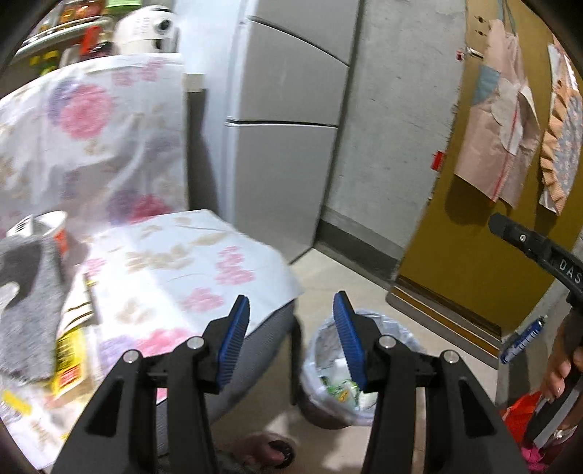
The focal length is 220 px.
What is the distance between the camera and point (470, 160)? Somewhere near 48.3 cm.
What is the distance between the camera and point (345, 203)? Somewhere near 101.6 cm.
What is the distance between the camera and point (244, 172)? Somewhere near 53.8 cm.
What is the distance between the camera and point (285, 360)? Somewhere near 64.4 cm.
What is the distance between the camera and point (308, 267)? Somewhere near 102.6 cm.
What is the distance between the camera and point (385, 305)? Somewhere near 89.0 cm.
